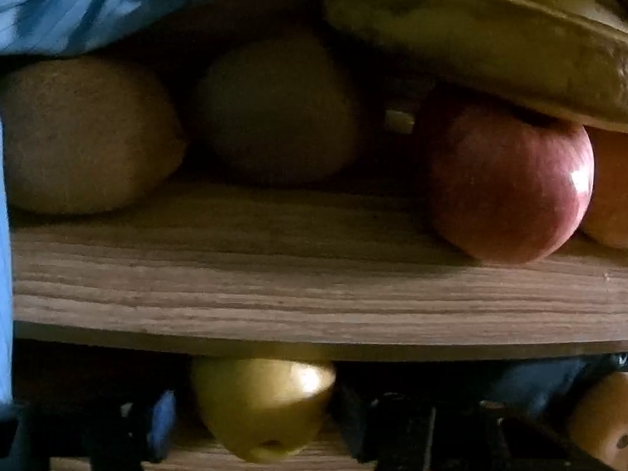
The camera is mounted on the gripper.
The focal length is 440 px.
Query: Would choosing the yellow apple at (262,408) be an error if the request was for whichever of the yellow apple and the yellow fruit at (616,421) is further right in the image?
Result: Yes.
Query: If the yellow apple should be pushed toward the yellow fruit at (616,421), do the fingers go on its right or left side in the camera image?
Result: Left.
